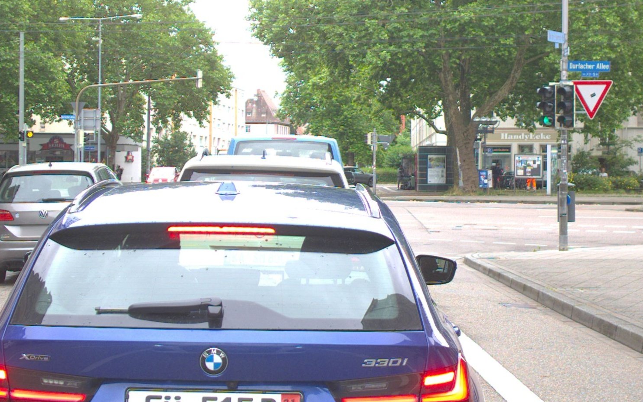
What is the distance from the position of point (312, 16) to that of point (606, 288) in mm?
54917

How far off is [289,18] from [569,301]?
57.6 meters

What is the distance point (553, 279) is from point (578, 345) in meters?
6.18

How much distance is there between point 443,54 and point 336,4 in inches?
395

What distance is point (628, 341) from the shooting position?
1366 cm

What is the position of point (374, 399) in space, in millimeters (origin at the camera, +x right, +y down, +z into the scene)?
(156, 579, 4367)

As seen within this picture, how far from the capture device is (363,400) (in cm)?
437

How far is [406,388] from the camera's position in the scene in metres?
4.42

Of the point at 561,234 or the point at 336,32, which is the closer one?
the point at 561,234

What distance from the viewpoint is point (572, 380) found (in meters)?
11.1

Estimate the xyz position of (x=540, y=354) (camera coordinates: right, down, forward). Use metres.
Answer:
(1.85, 1.28, 12.54)

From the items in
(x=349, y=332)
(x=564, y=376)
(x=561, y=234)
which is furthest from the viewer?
(x=561, y=234)

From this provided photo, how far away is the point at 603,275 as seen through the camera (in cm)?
1992

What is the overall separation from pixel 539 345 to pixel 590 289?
191 inches

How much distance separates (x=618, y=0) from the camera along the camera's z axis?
67.9 m

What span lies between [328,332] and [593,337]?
10.0 m

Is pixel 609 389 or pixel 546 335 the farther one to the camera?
pixel 546 335

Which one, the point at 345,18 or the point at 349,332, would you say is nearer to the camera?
the point at 349,332

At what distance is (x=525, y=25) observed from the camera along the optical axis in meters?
68.4

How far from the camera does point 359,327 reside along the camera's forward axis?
457cm

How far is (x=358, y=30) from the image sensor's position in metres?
69.5

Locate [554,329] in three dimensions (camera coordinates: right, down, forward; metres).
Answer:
(2.28, 1.25, 14.58)

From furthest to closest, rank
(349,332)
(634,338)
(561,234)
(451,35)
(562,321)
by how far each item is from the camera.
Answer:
(451,35), (561,234), (562,321), (634,338), (349,332)
